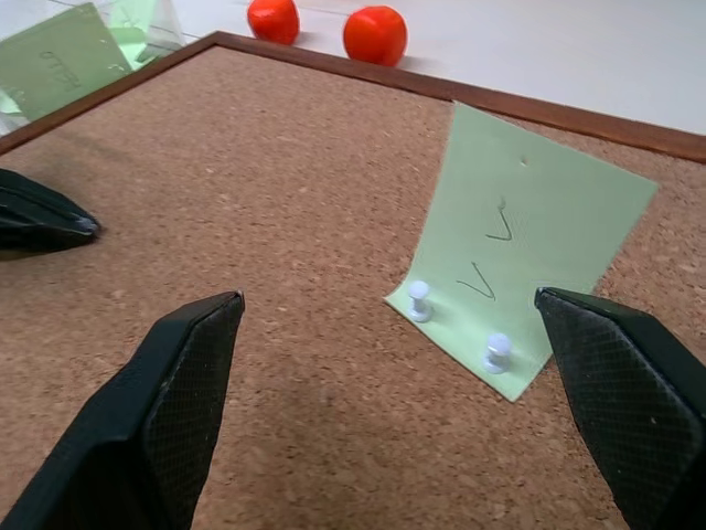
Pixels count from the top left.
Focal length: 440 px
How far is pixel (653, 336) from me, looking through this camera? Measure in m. The camera is 0.071 m from pixel (653, 336).
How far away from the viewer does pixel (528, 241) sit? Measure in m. Around 0.113 m.
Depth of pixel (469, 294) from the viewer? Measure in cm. It's 13.4 cm away.
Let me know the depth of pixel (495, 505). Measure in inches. 4.0 in, roughly.
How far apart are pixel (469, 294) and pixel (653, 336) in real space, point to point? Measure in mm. Close to 64 mm.
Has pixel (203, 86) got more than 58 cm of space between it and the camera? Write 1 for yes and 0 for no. 0
